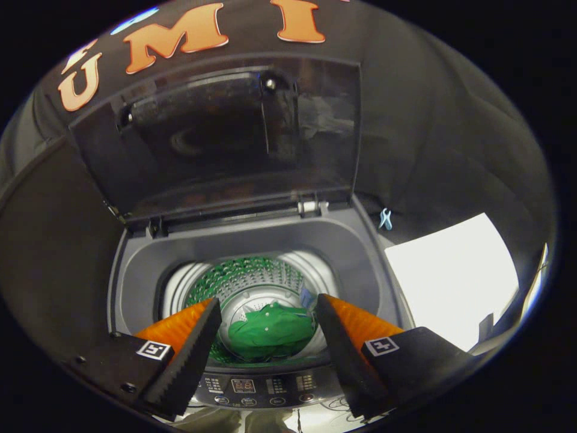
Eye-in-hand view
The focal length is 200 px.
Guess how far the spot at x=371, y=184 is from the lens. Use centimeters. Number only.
94.0
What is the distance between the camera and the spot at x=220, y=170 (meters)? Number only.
0.252
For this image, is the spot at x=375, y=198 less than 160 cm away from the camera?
yes
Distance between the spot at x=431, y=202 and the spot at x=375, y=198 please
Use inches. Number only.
14.1
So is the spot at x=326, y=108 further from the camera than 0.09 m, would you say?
yes
